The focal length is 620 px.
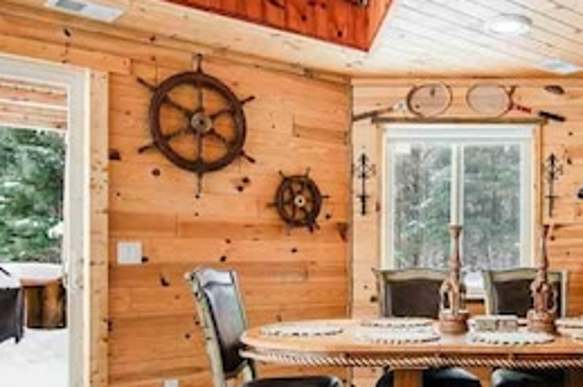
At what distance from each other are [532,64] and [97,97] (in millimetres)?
2473

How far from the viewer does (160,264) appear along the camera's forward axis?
3719mm

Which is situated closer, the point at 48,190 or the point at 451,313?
the point at 451,313

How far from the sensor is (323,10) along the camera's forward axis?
357 cm

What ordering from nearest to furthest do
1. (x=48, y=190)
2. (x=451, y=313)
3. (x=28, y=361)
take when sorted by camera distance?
1. (x=451, y=313)
2. (x=48, y=190)
3. (x=28, y=361)

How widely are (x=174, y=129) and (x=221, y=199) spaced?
1.53ft

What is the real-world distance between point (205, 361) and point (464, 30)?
2.36m

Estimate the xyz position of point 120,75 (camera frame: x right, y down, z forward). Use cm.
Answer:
(-84, -60, 369)

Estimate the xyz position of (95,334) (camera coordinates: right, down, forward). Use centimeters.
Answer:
(-96, 74, 350)

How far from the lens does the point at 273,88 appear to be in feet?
13.4

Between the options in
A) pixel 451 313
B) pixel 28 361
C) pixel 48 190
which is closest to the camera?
pixel 451 313

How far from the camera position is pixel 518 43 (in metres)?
3.41

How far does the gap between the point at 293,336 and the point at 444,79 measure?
227cm

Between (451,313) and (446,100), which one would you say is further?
(446,100)

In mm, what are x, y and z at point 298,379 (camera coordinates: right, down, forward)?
(45, 861, 2890)

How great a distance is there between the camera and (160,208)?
147 inches

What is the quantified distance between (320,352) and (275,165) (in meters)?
1.92

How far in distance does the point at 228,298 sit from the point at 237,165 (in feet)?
3.79

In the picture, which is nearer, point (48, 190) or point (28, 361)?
point (48, 190)

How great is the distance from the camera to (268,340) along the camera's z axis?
255 cm

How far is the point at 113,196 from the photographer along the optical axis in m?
3.62

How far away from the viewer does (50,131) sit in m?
3.74

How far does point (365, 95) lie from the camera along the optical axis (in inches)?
169
